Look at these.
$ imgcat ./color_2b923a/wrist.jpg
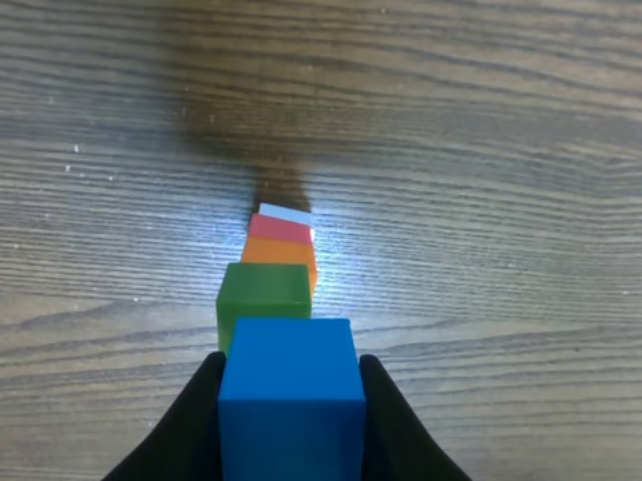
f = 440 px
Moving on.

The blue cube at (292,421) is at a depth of eight centimetres.
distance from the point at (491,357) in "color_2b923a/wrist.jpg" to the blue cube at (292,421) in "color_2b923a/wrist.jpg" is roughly twenty centimetres
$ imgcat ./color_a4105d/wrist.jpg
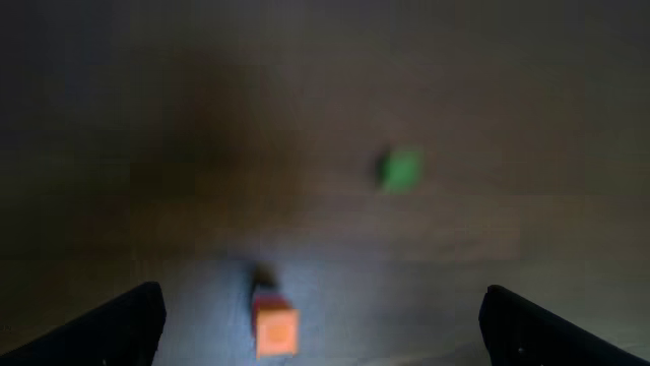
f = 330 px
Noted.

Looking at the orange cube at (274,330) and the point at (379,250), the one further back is the point at (379,250).
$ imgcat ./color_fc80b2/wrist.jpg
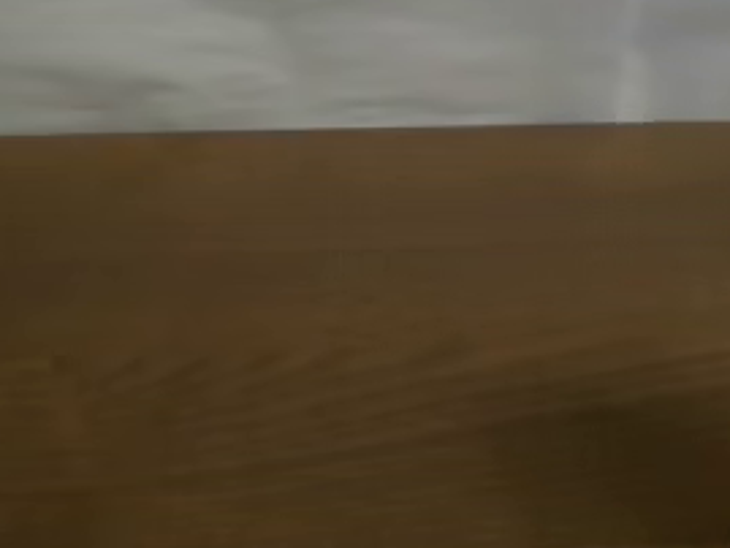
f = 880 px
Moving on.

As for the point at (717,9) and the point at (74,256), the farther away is the point at (717,9).
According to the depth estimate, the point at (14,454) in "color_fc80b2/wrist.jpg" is thirty-five centimetres from the camera.
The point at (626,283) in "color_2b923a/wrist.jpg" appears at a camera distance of twenty-four centimetres.
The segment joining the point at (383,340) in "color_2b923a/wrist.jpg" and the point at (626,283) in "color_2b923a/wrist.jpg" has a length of thirteen centimetres.
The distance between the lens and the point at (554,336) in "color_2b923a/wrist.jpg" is twenty-five centimetres.
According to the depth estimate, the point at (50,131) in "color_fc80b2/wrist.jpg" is sixty-two centimetres from the camera.
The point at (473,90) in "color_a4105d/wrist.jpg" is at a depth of thirty-seven centimetres.
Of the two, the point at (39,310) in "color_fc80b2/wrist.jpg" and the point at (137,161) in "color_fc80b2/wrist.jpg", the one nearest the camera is the point at (39,310) in "color_fc80b2/wrist.jpg".
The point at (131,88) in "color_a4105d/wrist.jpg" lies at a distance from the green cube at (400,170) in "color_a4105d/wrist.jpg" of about twenty-five centimetres.
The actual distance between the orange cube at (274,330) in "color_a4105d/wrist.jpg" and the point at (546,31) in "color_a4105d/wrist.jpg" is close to forty-eight centimetres.
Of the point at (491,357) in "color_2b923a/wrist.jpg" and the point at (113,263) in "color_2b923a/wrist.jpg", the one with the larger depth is the point at (491,357) in "color_2b923a/wrist.jpg".
